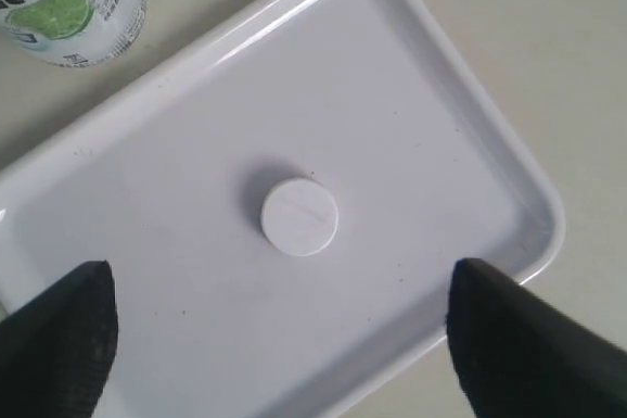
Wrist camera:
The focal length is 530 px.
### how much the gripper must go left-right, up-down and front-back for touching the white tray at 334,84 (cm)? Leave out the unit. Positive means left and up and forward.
[-3.1, 0.7, 17.9]

